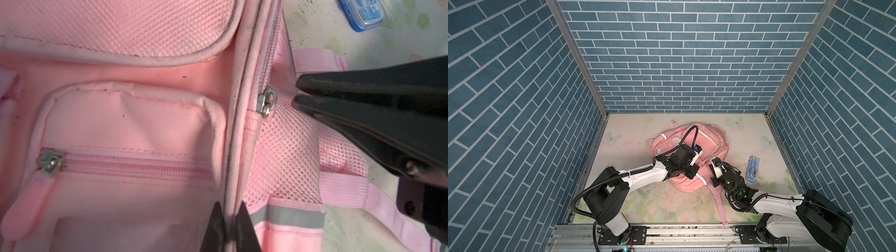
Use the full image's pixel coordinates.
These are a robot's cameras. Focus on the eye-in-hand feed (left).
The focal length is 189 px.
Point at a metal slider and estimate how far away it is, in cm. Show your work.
Position in the image: (268, 103)
Endpoints: (258, 113), (274, 90)
Size in pixels = √((274 - 258)² + (113 - 90)²) = 28 px
Real size ≈ 1.3 cm
Distance from the camera = focal length × real size / size in pixels = 189 × 1.3 / 28 = 8.8 cm
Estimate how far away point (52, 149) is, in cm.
10.3
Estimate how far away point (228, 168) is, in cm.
8.2
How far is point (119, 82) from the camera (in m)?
0.105
